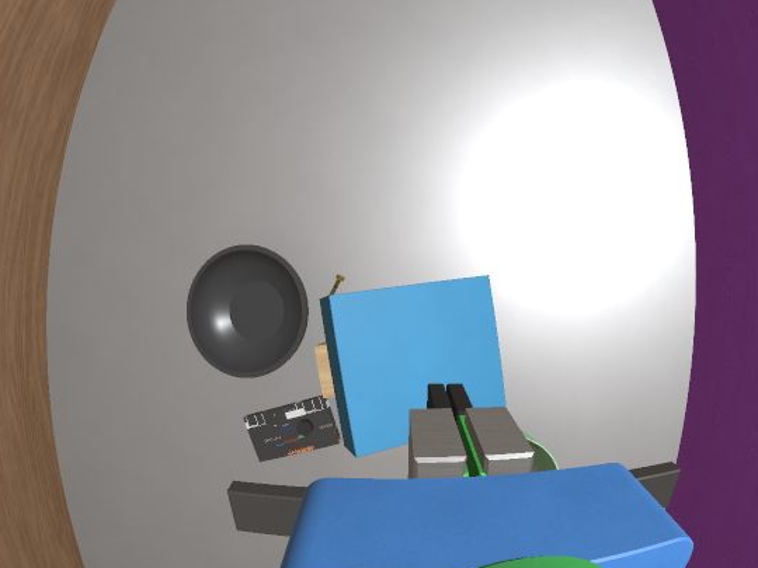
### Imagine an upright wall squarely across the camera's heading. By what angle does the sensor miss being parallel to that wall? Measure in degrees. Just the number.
85

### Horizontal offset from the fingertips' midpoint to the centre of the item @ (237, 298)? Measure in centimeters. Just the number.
16.3

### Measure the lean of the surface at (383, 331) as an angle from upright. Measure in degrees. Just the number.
66

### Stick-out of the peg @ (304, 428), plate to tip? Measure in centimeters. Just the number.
0.8

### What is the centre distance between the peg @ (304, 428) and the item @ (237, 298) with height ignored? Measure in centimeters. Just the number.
11.7

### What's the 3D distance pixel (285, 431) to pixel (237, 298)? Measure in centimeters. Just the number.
13.4

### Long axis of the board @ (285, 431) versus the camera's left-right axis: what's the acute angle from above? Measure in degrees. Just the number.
17

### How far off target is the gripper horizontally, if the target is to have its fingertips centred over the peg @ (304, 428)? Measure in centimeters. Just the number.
12.8

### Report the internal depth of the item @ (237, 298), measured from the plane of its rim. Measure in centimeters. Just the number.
3.2

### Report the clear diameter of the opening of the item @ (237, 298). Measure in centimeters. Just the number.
10.9

